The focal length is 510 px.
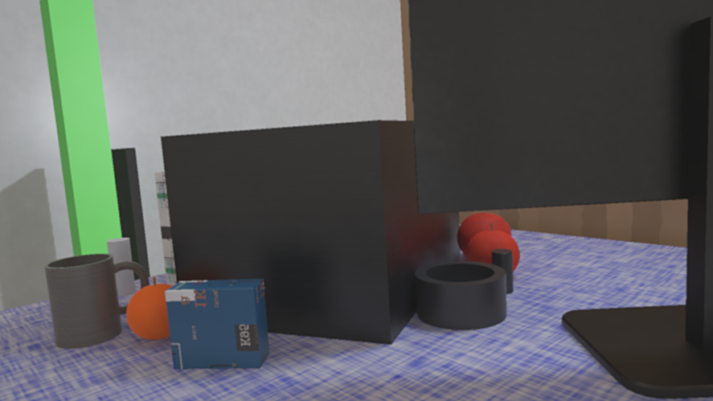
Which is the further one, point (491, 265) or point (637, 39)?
point (491, 265)

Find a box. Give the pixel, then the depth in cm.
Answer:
[218,324], 46.5 cm

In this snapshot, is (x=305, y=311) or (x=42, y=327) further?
(x=42, y=327)

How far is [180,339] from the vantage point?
471 millimetres

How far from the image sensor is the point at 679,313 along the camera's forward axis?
508 mm

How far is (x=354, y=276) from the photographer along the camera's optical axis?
50.4 cm

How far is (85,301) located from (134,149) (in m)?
1.91

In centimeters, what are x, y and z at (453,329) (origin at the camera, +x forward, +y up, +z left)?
(52.7, -13.4, -10.1)

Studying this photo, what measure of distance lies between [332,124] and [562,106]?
8.15 inches

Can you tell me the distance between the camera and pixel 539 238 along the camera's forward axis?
93.0 centimetres

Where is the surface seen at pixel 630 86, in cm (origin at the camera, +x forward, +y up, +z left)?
(42.1, 9.5, -22.8)

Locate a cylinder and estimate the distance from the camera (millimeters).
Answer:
(121, 255), 723 millimeters

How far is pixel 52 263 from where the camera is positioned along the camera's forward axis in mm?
566

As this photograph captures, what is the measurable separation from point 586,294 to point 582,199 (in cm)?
22.5

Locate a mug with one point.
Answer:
(87, 298)

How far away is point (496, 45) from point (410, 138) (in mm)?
171

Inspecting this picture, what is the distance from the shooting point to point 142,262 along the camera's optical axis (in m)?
2.33

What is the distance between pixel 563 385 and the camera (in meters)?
0.40

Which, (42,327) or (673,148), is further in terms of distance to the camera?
(42,327)

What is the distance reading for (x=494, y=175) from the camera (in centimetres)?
43.5
